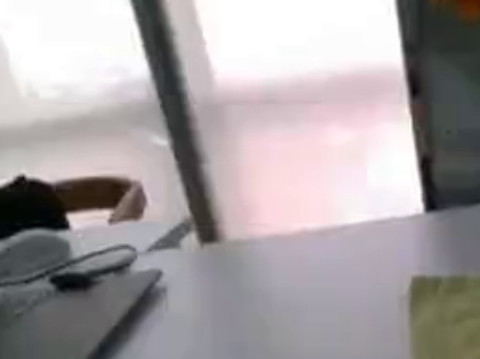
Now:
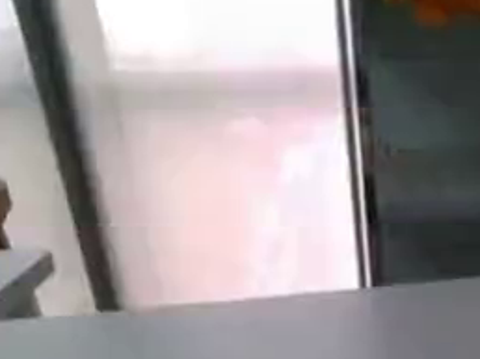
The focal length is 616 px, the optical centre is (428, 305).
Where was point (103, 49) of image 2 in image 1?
[209, 72]
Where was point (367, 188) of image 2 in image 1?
[424, 164]
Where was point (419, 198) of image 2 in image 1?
[470, 167]
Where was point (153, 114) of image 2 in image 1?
[250, 120]
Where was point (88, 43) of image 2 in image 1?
[197, 66]
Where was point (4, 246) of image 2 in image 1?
hidden
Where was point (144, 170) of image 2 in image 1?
[245, 168]
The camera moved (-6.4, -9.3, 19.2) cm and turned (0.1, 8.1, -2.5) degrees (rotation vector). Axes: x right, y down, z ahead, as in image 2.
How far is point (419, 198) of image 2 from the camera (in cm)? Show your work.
Same point in image 1: (470, 167)
Lens distortion: small
Without the rotation = (470, 167) rotated by (-0.1, -8.1, 2.5) degrees = (389, 168)
Shift in x = 389 − 419 = -30 px
Pixels from centre = 389 − 428 = -39 px
Depth = (focal length × move right − pixels from centre × move ahead) ÷ shift = (616 × (-6.4) − (-39) × 19.2) ÷ (-30) = (-3942.4 − (-748.8)) ÷ (-30) = -3193.6 ÷ (-30) = 106.5 cm
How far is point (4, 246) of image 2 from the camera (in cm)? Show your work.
Same point in image 1: hidden, so can't triangulate
Estimated depth ≈ 121.9 cm
